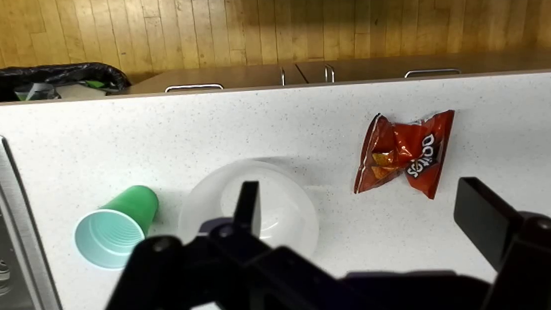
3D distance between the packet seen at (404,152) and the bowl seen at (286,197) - 199 millimeters
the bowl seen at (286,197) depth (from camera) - 600 millimeters
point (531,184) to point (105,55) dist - 1298 millimeters
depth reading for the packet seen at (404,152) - 520 millimeters
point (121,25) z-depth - 1266 millimeters
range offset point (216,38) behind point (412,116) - 721 millimeters
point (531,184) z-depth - 595 millimeters
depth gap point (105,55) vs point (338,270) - 647 millimeters
